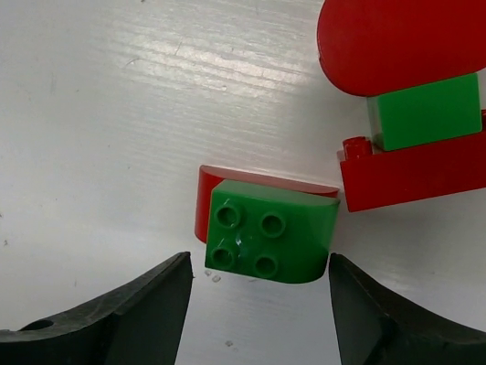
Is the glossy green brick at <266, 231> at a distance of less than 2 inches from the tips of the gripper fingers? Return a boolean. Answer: true
